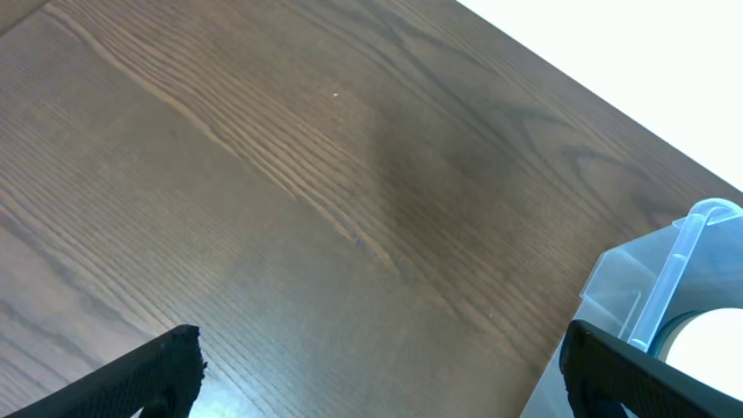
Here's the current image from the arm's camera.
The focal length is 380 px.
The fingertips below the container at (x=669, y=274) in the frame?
yes
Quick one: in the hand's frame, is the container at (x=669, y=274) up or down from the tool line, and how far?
3.9 inches down
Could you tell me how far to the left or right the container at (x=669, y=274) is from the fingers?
9.0 inches right
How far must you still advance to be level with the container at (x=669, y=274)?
6.6 inches
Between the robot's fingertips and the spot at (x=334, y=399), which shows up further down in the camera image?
the spot at (x=334, y=399)
